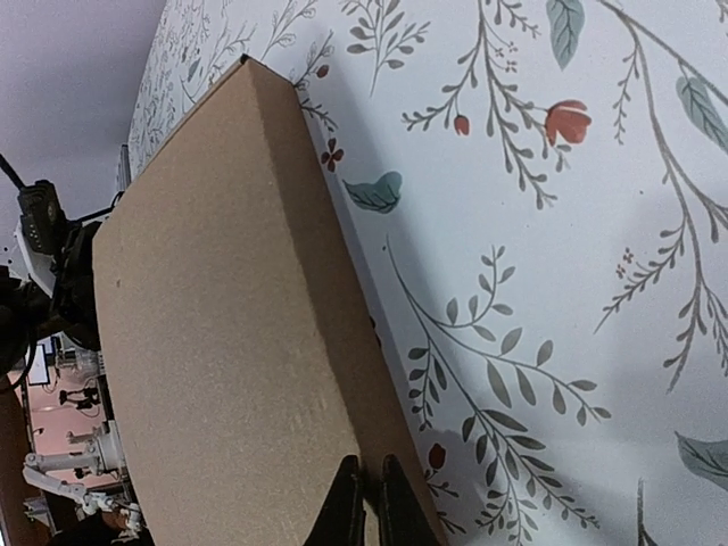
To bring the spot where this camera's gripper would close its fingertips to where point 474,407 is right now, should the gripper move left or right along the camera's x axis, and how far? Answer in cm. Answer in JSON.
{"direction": "right", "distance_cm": 2.9}

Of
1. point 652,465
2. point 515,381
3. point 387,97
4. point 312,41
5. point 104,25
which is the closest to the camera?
point 652,465

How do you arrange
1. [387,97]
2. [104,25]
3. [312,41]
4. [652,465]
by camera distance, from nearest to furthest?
[652,465]
[387,97]
[312,41]
[104,25]

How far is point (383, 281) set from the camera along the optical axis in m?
0.13

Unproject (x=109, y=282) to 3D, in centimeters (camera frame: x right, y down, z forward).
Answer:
(-14.3, 0.7, 18.5)

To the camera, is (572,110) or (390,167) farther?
(390,167)

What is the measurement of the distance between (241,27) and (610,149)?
0.751ft

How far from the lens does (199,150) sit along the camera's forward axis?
13.9 centimetres

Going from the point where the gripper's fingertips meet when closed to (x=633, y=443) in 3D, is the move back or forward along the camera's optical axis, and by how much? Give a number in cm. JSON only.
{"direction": "back", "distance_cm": 2.5}

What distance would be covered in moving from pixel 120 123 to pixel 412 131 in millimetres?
672

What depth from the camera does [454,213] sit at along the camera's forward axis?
0.10 meters

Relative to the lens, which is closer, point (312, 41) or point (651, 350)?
point (651, 350)

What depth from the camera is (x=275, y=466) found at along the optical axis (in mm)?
106

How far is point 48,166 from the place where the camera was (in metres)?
0.54

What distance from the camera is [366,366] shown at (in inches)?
4.47

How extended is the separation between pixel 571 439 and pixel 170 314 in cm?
14.7

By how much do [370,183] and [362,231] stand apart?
0.054 ft

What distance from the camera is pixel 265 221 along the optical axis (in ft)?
0.38

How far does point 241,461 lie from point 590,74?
0.15 metres

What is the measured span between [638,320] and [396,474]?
2.53 inches

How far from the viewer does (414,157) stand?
11.3cm

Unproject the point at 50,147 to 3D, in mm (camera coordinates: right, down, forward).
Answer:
(-565, -221, 513)

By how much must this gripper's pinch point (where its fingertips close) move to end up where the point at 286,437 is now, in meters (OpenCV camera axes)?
(-0.024, -0.004, 0.012)

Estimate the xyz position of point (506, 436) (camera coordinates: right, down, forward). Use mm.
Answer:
(38, 45, 94)

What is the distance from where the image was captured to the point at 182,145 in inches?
5.77

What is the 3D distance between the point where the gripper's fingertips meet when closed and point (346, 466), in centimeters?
1.3

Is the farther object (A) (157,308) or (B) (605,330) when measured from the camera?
(A) (157,308)
